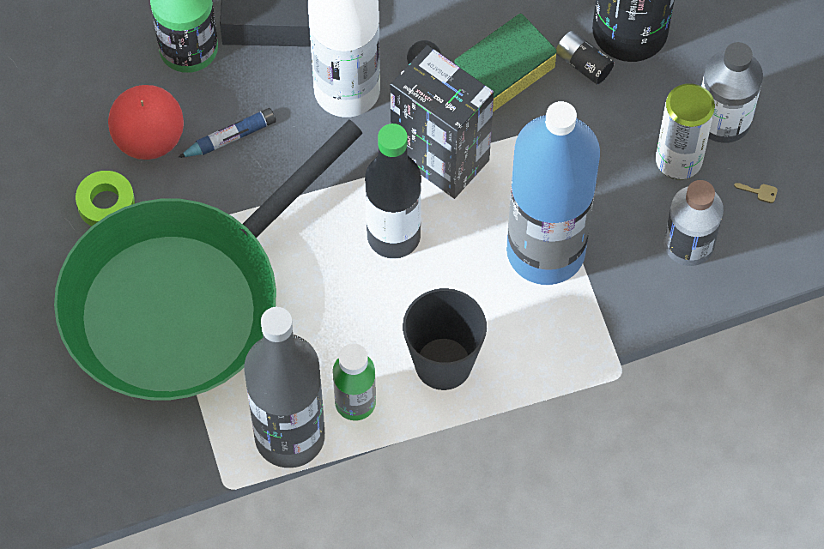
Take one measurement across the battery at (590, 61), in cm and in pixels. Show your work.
Actual span ≈ 6.6 cm
Endpoints: (561, 40), (607, 74)
Span in the image = √((607 − 561)² + (74 − 40)²) = 57 px
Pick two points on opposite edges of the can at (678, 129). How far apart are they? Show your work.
Actual span ≈ 5.1 cm
Endpoints: (661, 126), (707, 136)
Span in the image = √((707 − 661)² + (136 − 126)²) = 47 px
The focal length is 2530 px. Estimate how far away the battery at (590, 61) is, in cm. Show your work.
Depth = focal length × actual span ÷ span in the image = 2530 × 6.6 ÷ 57 = 292.9 cm
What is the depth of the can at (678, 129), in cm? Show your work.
Depth = focal length × actual span ÷ span in the image = 2530 × 5.1 ÷ 47 = 274.5 cm
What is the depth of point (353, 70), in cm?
278.8
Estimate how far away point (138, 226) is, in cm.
279.8
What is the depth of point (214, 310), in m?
2.775
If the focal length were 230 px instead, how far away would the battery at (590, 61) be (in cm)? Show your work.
Depth = focal length × actual span ÷ span in the image = 230 × 6.6 ÷ 57 = 26.6 cm
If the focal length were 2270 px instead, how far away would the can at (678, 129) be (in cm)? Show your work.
Depth = focal length × actual span ÷ span in the image = 2270 × 5.1 ÷ 47 = 246.3 cm
